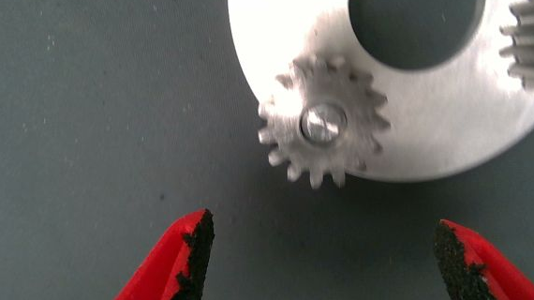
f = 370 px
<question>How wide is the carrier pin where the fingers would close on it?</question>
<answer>1.4 cm.</answer>
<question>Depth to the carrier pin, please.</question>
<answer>11.3 cm.</answer>
